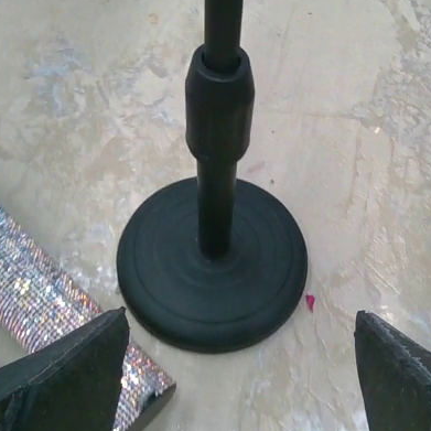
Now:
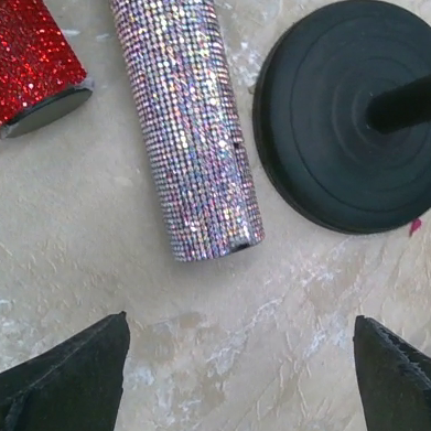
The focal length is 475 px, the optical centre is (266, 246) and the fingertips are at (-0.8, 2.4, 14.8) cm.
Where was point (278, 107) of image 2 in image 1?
[135, 291]
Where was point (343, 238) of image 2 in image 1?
[258, 347]
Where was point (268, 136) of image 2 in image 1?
[142, 315]
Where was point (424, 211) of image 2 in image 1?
[303, 286]
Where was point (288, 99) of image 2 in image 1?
[138, 282]
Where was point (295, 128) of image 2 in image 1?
[156, 297]
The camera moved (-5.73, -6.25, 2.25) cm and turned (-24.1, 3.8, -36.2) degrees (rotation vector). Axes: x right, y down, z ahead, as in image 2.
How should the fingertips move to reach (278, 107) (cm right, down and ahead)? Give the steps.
Match in image 1: (135, 291)
Lens distortion: small
Corrected for the turn = (135, 291) rotated by (24.1, -3.8, 36.2) degrees = (154, -12)
Parallax in x = 154 − 278 = -124 px
Pixels from centre = 154 − 266 = -112 px
Depth = (focal length × move right − pixels from centre × move ahead) / parallax = (475 × (-5.73) − (-112) × 2.25) / (-124) = (-2721.75 − (-252)) / (-124) = -2469.75 / (-124) = 19.9 cm
Right of the camera = (x − centre x) × depth / focal length = (278 − 266) × 19.9 / 475 = 0.5 cm
Down from the camera = (y − centre y) × depth / focal length = (107 − 246) × 19.9 / 475 = -5.8 cm
Offset = (right, down, depth) − fingertips = (0.5, -5.8, 19.9) − (-0.8, 2.4, 14.8) = (1.3, -8.2, 5.1) cm
Between the fingers? no
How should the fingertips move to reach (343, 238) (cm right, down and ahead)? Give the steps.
Match in image 1: (258, 347)
Lens distortion: small
Corrected for the turn = (258, 347) rotated by (24.1, -3.8, 36.2) degrees = (232, 123)
Parallax in y = 123 − 238 = -115 px
Pixels from centre = 123 − 246 = -123 px
Depth = (focal length × move down − pixels from centre × move ahead) / parallax = (475 × (-6.25) − (-123) × 2.25) / (-115) = (-2968.75 − (-276.75)) / (-115) = -2692 / (-115) = 23.4 cm
Right of the camera = (x − centre x) × depth / focal length = (343 − 266) × 23.4 / 475 = 3.8 cm
Down from the camera = (y − centre y) × depth / focal length = (238 − 246) × 23.4 / 475 = -0.4 cm
Offset = (right, down, depth) − fingertips = (3.8, -0.4, 23.4) − (-0.8, 2.4, 14.8) = (4.6, -2.8, 8.6) cm
Between the fingers? no
